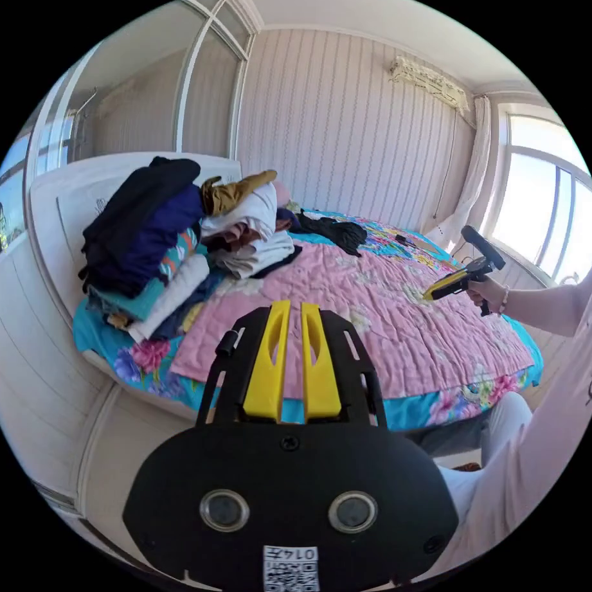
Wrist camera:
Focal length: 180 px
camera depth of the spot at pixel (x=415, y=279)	30.8 in
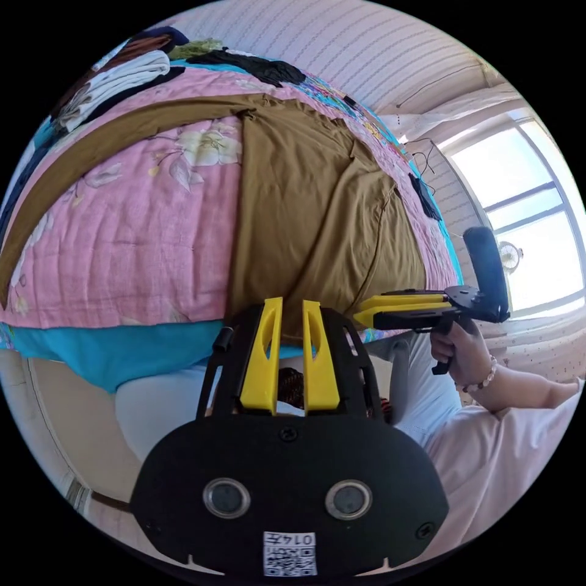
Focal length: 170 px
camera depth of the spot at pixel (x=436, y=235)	23.2 in
